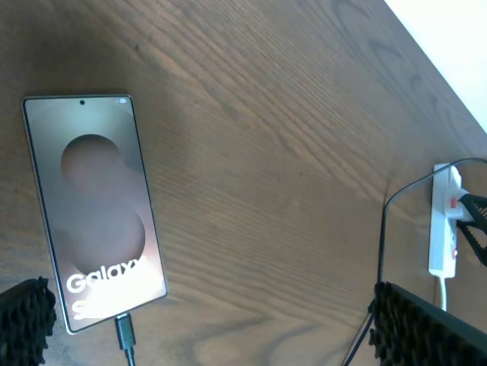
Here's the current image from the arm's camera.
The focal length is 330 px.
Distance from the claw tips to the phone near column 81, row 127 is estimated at 18.3 centimetres.
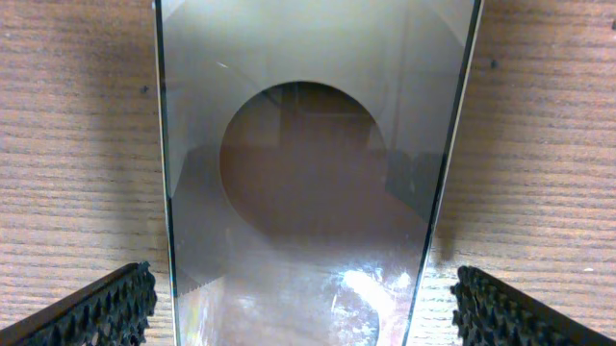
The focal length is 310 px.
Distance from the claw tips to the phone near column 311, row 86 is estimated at 5.8 centimetres.
